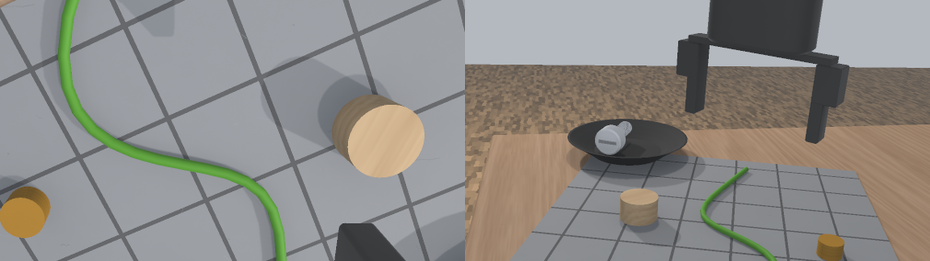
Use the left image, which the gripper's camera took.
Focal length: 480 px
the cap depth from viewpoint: 27.2 centimeters
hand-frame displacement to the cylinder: Right by 11.4 centimeters; up by 0.4 centimeters; forward by 10.8 centimeters
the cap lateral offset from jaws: Left by 7.8 centimeters
